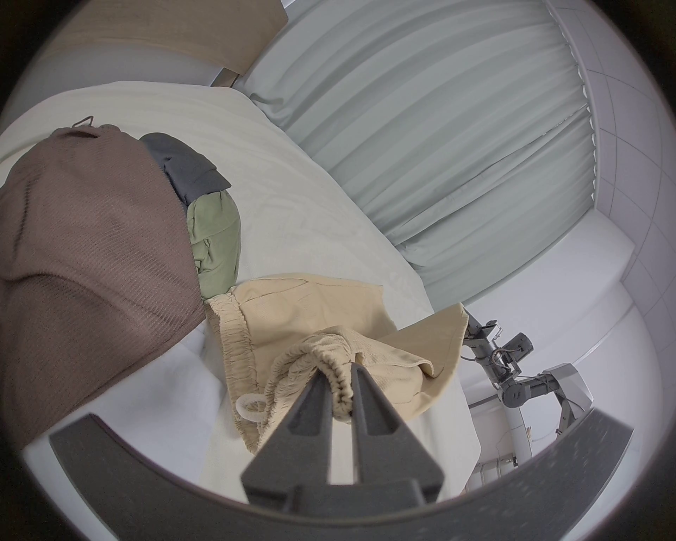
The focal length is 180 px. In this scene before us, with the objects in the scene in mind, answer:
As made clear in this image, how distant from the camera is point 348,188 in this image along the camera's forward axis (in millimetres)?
1102

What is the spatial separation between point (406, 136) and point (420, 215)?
0.54m

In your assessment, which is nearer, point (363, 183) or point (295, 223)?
point (295, 223)

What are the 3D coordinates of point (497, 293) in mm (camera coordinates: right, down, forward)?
(1768, 246, 1615)

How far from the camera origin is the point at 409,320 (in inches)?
26.08

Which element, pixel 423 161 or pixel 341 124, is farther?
pixel 423 161

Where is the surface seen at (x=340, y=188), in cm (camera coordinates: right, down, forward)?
(1.9, -51.1, 106.8)

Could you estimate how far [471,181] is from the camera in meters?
1.00

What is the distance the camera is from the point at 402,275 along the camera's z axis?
40.39 inches

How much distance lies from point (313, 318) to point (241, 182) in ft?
0.96

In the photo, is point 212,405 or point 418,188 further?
point 418,188

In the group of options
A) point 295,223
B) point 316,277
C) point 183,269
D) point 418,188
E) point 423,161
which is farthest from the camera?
point 418,188

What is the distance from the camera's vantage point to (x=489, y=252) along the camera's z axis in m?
1.40

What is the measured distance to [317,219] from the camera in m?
0.51

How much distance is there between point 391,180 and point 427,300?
0.92m

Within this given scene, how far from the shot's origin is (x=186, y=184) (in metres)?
0.16

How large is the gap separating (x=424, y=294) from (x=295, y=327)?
53.60 inches

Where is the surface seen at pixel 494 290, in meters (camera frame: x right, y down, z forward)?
(1.753, 0.209, 1.653)

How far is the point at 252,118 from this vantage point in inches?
21.64

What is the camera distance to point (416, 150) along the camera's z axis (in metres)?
0.92

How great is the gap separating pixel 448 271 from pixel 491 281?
2.068 ft

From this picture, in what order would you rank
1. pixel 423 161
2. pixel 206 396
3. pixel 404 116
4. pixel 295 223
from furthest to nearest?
1. pixel 423 161
2. pixel 404 116
3. pixel 295 223
4. pixel 206 396

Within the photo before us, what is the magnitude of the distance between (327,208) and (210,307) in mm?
546
